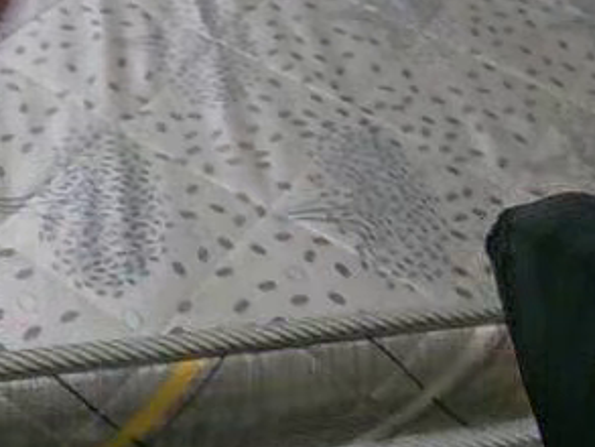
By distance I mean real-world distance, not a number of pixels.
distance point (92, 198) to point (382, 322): 0.152 m
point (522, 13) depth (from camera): 0.603 m
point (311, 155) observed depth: 0.465 m
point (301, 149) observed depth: 0.467 m
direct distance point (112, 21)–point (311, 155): 0.155 m
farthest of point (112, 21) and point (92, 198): Point (112, 21)
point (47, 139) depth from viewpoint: 0.427 m
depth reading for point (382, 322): 0.397 m
